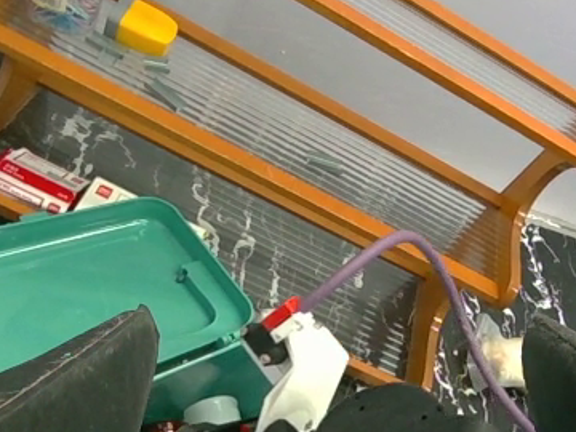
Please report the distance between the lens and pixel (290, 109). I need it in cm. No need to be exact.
59 centimeters
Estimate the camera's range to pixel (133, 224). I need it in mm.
533 millimeters
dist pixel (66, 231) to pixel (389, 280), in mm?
367 millimeters
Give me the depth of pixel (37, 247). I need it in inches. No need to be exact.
19 inches
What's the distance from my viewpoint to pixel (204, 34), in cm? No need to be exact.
59 centimeters
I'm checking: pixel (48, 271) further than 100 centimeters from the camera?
no
